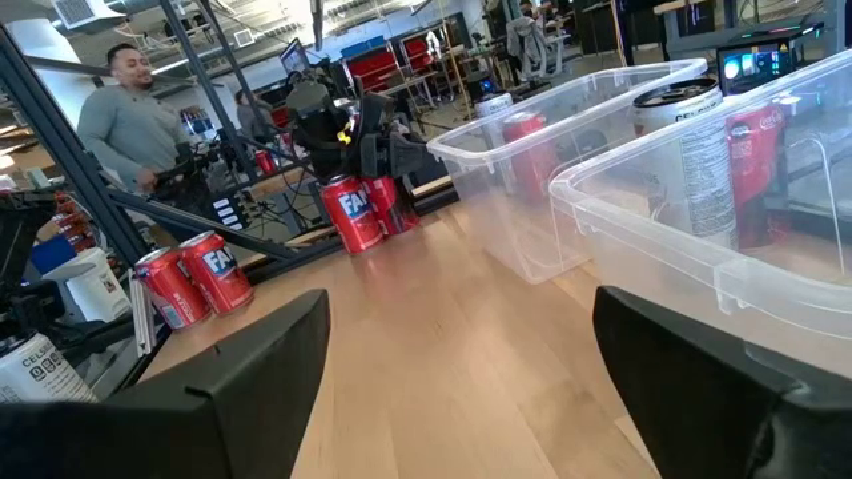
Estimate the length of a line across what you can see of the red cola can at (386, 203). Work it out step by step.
Physical span ≈ 6.2 cm
Endpoints: (372, 210), (408, 194)
Apparent span = √((408 − 372)² + (210 − 194)²) = 39 px
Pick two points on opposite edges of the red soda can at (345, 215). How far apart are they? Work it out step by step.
Physical span ≈ 6.4 cm
Endpoints: (332, 222), (369, 204)
Apparent span = √((369 − 332)² + (222 − 204)²) = 41 px
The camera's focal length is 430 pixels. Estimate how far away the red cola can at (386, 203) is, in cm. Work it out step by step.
Depth = focal length × physical span / apparent span = 430 × 6.2 / 39 = 68.4 cm
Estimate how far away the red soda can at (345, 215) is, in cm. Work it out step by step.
Depth = focal length × physical span / apparent span = 430 × 6.4 / 41 = 67.1 cm
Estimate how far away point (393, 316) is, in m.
0.466
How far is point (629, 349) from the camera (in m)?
0.092
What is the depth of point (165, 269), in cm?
64.0
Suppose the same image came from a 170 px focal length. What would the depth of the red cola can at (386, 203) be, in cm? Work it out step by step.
Depth = focal length × physical span / apparent span = 170 × 6.2 / 39 = 27.0 cm
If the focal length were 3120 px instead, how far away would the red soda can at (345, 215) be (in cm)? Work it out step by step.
Depth = focal length × physical span / apparent span = 3120 × 6.4 / 41 = 487.0 cm
